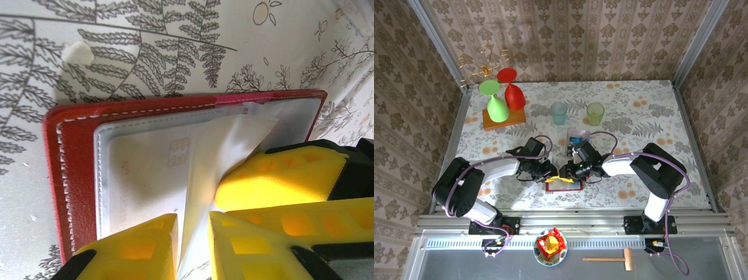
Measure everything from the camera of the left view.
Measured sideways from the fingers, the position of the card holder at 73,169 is 3.7 cm left.
